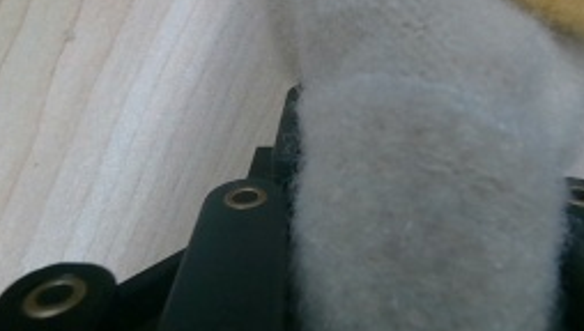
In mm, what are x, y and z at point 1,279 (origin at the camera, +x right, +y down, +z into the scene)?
(-77, 30, 145)

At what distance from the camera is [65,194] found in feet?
0.489

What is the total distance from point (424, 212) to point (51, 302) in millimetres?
49

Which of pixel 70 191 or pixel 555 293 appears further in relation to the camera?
pixel 70 191

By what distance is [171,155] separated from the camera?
0.150 meters

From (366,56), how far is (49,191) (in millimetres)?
111

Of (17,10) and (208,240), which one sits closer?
(208,240)

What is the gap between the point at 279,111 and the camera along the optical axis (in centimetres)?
15.1

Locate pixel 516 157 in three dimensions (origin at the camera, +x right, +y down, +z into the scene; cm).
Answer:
(3.1, -0.1, 6.7)

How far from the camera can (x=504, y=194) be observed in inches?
2.57

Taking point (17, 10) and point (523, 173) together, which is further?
point (17, 10)

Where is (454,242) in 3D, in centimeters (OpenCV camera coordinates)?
(2.1, 1.0, 6.4)

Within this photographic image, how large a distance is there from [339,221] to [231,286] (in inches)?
0.65

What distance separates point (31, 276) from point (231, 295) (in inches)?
1.13

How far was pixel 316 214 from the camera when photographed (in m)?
0.072

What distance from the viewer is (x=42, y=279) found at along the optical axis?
71 mm

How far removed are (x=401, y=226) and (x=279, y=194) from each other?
2.5 cm

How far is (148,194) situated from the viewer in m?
0.148

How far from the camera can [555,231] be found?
67 mm

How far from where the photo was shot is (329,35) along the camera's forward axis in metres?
0.080

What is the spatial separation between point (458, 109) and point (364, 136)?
0.014m
